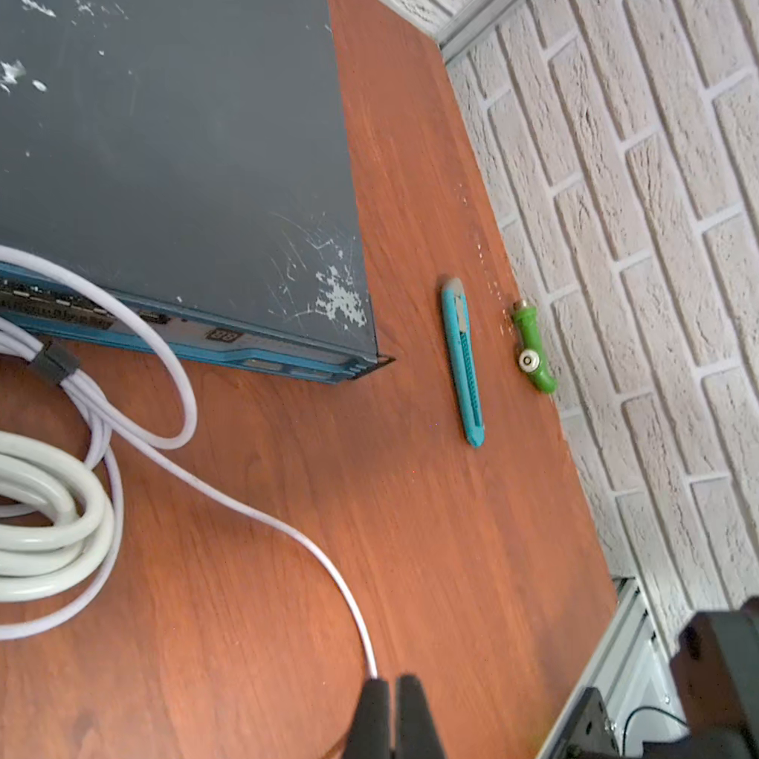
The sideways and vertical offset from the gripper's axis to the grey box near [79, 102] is 13 centimeters left and 10 centimeters up.
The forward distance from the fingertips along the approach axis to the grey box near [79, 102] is 17 centimeters.
